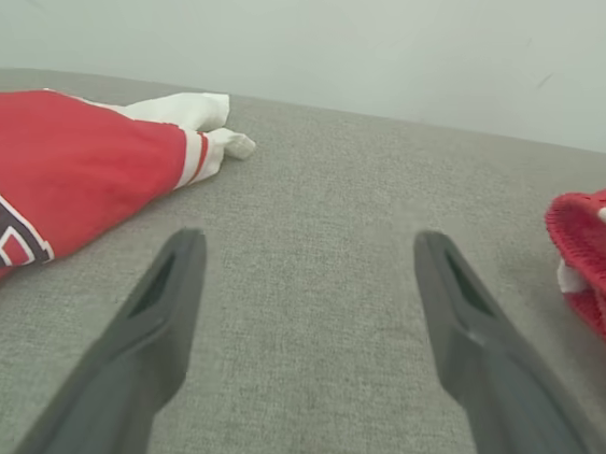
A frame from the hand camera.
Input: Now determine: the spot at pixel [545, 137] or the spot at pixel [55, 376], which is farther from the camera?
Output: spot at pixel [545, 137]
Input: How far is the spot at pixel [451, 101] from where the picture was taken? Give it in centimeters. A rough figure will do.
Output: 60
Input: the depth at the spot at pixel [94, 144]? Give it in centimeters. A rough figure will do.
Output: 24
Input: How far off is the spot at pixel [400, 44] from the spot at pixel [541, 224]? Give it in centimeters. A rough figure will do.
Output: 33
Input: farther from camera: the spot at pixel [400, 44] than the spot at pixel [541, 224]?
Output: Yes
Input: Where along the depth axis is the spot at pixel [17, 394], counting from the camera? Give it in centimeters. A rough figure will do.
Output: 18
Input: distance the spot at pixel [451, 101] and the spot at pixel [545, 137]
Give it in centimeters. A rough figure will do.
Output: 12
